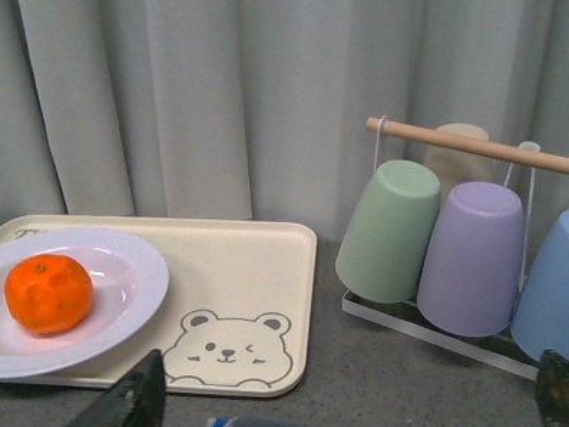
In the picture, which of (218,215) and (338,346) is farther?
(218,215)

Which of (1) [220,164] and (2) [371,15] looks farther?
(1) [220,164]

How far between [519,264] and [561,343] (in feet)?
0.211

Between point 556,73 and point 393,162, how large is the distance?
10.48 inches

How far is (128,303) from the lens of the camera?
1.833 feet

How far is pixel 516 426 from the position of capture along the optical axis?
1.417 feet

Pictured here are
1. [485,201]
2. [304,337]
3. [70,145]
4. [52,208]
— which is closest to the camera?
[485,201]

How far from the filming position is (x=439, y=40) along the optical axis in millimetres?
594

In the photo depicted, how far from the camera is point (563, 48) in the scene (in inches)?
23.48

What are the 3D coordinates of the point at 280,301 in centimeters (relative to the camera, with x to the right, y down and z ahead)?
(-0.4, 8.9, 57.2)

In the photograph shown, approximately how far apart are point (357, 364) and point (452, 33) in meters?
0.344

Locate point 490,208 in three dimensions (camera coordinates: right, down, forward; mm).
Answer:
(149, -3, 410)

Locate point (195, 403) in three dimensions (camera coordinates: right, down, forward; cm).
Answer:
(-7.2, 15.4, 45.8)

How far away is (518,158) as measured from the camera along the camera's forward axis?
1.559 ft

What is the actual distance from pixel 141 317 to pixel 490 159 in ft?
1.120

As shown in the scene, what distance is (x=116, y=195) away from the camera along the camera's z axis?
69.4 cm

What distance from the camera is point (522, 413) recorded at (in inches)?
17.46

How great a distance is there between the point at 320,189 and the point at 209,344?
0.233 m

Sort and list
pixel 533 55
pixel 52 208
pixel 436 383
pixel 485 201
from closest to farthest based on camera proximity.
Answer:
pixel 485 201
pixel 436 383
pixel 533 55
pixel 52 208

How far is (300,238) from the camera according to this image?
0.678 meters

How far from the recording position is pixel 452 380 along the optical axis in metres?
0.475

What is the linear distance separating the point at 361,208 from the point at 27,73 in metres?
0.404

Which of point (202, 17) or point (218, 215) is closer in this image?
point (202, 17)
